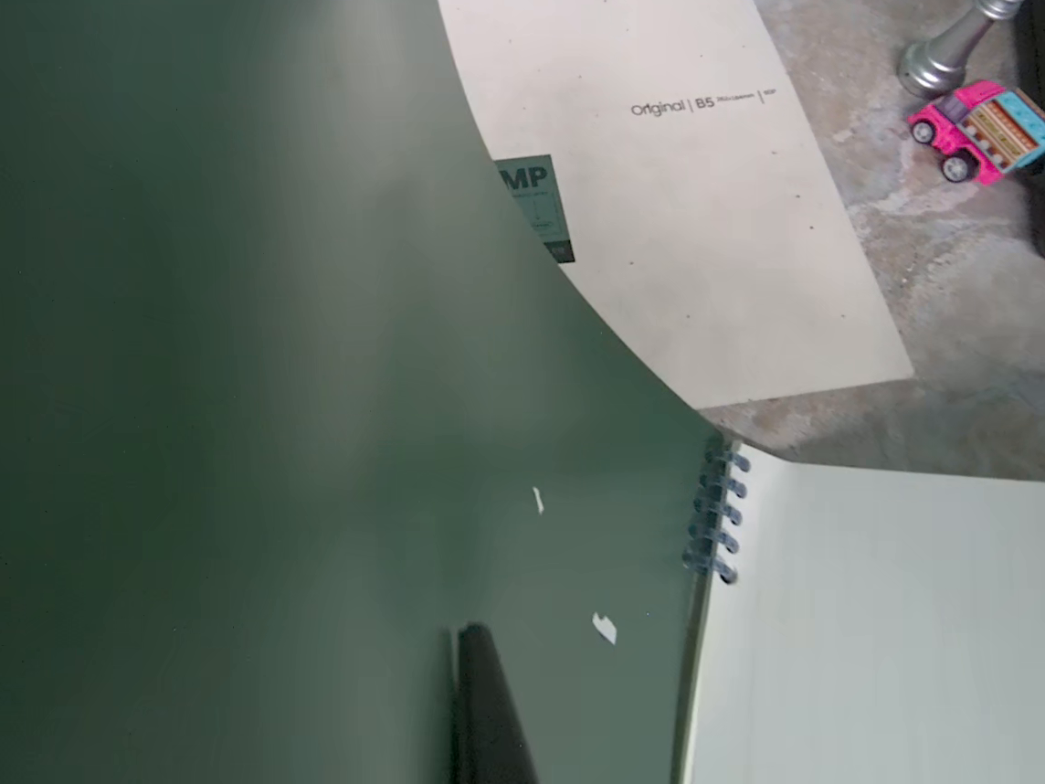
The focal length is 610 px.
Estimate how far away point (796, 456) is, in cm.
24.9
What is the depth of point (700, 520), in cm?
23.3
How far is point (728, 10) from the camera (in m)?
0.339
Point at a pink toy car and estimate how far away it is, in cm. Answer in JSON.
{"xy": [990, 132], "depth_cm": 28.0}
